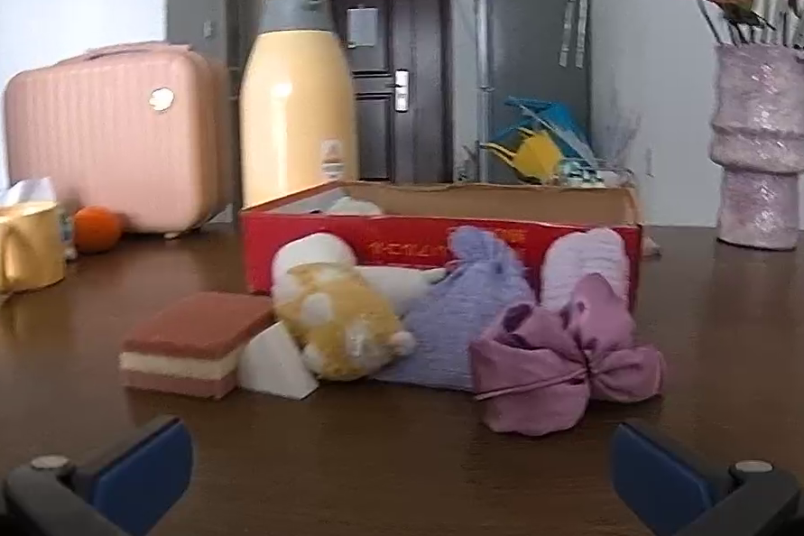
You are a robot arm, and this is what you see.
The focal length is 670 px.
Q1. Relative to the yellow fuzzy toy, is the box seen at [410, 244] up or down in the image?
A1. Up

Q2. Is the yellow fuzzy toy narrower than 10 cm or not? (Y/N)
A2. Y

